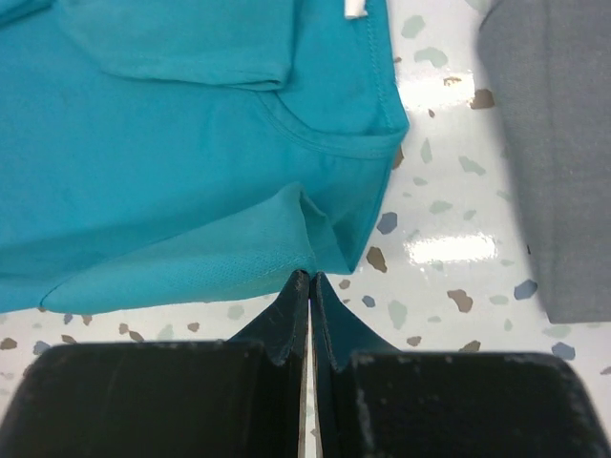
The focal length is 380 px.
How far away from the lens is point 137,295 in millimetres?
182

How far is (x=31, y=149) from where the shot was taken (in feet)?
0.894

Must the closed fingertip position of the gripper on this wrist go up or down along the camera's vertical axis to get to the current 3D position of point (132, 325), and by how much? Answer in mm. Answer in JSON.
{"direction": "down", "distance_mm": 54}

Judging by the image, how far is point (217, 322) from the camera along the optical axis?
0.927 feet

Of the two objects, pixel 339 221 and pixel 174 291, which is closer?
pixel 174 291

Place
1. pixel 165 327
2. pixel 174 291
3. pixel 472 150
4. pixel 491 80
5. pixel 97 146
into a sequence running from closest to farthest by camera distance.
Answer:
pixel 174 291
pixel 491 80
pixel 472 150
pixel 97 146
pixel 165 327

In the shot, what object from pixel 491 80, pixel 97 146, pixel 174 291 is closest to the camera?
pixel 174 291

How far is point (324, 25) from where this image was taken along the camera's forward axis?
22.7cm

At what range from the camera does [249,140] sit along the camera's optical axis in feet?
0.809

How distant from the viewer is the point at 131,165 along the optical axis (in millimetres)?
263

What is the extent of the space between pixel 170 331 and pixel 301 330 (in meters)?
0.235

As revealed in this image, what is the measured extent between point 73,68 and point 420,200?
25.2 cm

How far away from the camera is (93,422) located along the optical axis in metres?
0.030

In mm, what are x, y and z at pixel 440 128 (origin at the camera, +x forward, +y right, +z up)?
(230, 78, 66)

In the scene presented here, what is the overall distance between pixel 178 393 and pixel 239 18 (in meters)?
0.241

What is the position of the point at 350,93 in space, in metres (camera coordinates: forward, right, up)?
(0.232, 0.023, 0.088)

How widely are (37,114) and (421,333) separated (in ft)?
1.030

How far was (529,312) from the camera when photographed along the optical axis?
0.246 meters

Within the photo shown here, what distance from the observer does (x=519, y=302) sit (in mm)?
246

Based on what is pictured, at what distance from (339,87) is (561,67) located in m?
0.119

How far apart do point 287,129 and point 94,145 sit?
5.55 inches

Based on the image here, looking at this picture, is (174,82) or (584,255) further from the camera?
(174,82)

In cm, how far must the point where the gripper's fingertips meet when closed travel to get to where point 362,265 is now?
11.3

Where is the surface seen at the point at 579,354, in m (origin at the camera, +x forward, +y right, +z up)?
(0.247, 0.177, -0.080)

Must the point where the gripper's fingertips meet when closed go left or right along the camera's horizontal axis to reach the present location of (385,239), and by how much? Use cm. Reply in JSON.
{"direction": "right", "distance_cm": 4.9}

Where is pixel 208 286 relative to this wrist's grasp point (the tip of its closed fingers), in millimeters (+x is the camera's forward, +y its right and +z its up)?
(16, -45, -5)

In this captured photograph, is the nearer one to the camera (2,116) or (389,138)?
(389,138)
